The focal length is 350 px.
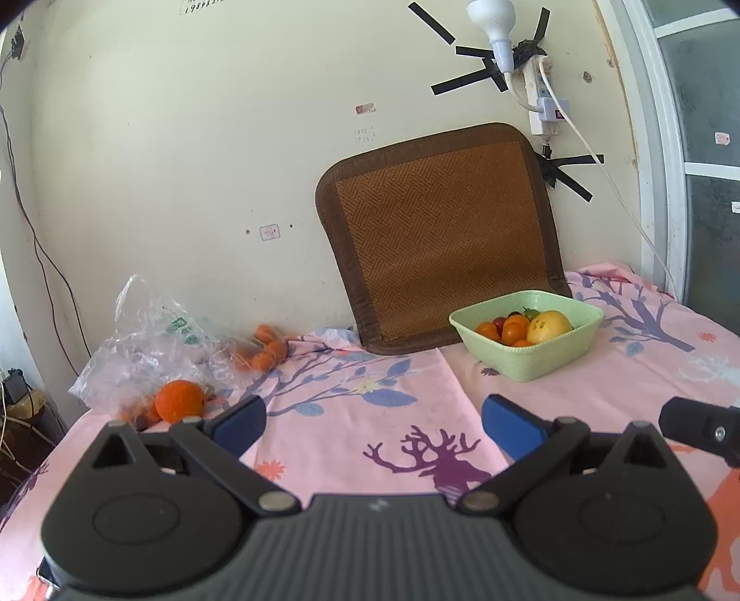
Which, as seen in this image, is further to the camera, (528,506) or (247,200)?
(247,200)

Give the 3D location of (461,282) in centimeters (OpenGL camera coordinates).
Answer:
(14.2, 6.3, -58.2)

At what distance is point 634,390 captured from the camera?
0.301m

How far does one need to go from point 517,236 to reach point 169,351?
62.0cm

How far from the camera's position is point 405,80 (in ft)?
1.564

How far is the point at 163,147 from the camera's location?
1.586ft

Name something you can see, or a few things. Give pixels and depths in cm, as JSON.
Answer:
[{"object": "plastic bag", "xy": [148, 342], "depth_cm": 47.0}, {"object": "brown mat", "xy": [440, 236], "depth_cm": 55.9}, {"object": "pink bedsheet", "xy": [416, 384], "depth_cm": 42.7}, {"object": "small oranges", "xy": [266, 349], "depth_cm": 56.7}, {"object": "big orange", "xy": [179, 400], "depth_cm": 39.7}]

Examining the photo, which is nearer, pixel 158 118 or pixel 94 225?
pixel 158 118

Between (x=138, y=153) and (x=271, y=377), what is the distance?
0.501m

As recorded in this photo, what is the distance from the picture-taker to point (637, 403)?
0.281 metres

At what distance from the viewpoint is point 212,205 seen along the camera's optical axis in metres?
0.531

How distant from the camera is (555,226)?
1.892ft

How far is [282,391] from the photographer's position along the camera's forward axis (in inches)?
18.51

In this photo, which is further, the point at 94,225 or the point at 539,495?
the point at 94,225

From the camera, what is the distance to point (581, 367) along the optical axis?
372 millimetres

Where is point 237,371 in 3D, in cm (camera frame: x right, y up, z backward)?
(-21.4, -8.0, -48.6)

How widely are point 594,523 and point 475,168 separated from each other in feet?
1.860

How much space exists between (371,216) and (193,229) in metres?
0.323
